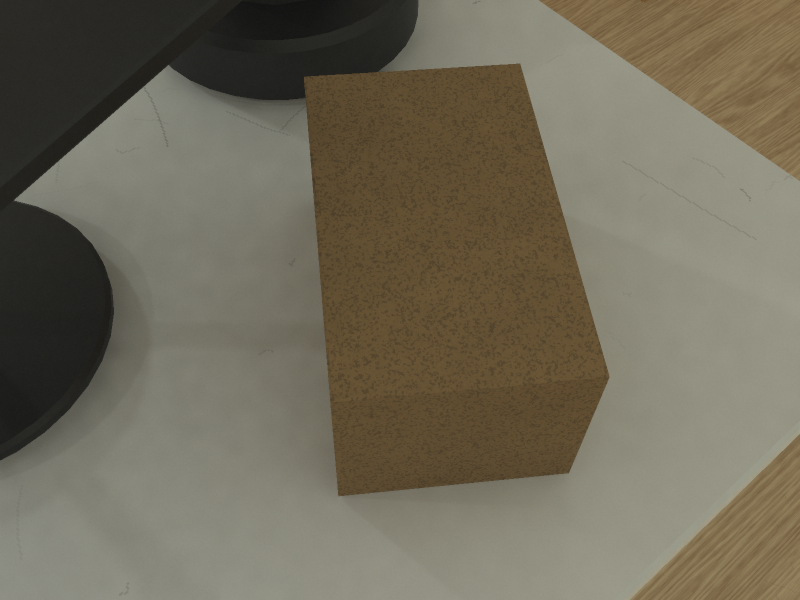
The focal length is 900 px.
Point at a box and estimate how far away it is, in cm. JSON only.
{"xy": [446, 282], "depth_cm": 28.2}
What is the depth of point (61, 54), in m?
0.236
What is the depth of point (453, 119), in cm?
32.3
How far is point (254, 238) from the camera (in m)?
0.379
